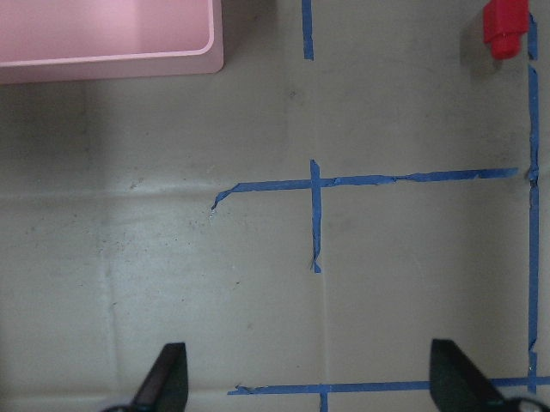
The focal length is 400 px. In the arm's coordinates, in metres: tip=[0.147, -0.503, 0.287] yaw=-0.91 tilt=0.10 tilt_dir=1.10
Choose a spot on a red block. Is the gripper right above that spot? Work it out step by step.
Red block: at (504, 16)
Spot straight below the gripper: (299, 250)
Error right in the picture ≈ 0.207 m
Error up in the picture ≈ 0.237 m
Picture right, in the arm's axes = (cos(yaw), sin(yaw)) = (cos(-0.91), sin(-0.91)) = (0.614, -0.790)
Picture up, in the arm's axes = (-sin(yaw), cos(yaw)) = (0.790, 0.614)
Move = error right × picture right + error up × picture up = 0.207 × (0.614, -0.790) + 0.237 × (0.790, 0.614) = (0.314, -0.018) m
Goal = tip + move = (0.147, -0.503) + (0.314, -0.018) = (0.461, -0.521) m
Distance to move = √(0.314² + (-0.018)²) = 0.315 m
Lined up (within 0.02 m)? 0.315 ≥ 0.02, so no
